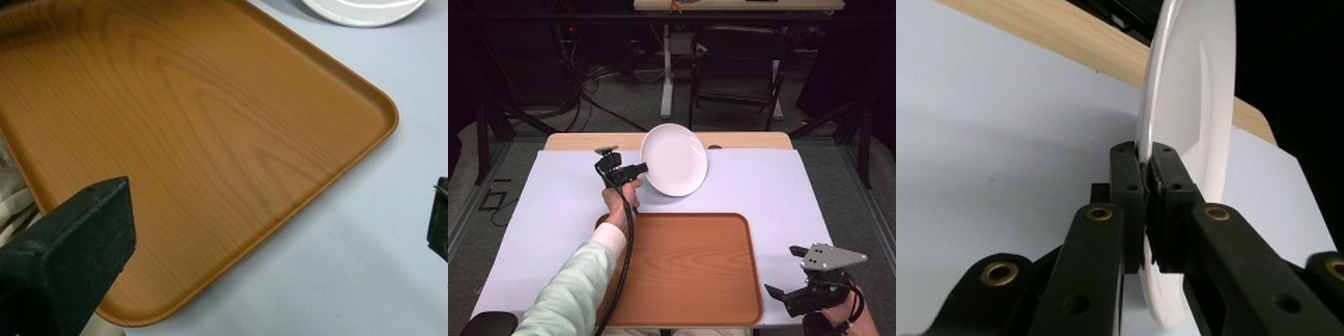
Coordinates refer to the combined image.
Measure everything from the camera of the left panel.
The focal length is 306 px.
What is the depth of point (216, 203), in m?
0.21
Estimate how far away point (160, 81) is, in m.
0.28
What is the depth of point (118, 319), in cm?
16.3
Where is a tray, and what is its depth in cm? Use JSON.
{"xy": [182, 119], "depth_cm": 25.0}
